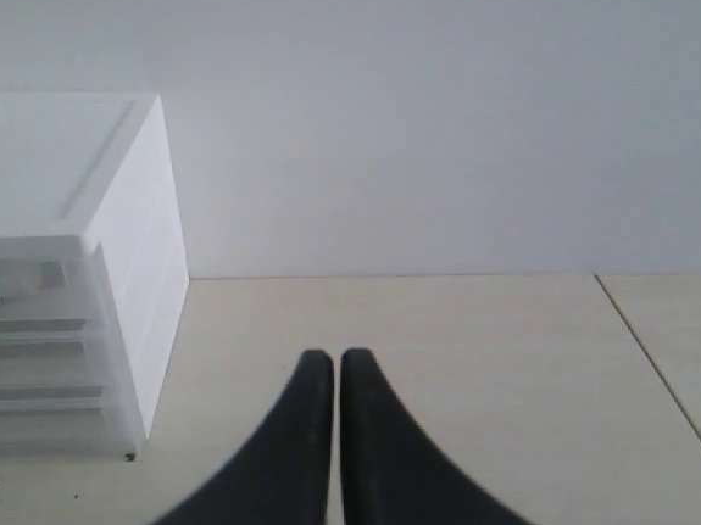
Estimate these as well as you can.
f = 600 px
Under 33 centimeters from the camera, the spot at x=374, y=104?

No

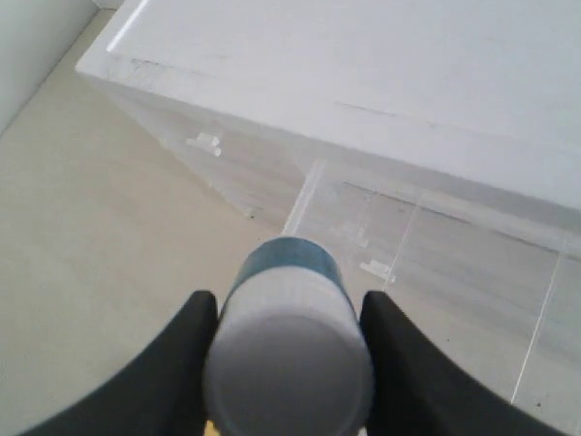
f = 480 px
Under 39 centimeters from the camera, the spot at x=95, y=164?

No

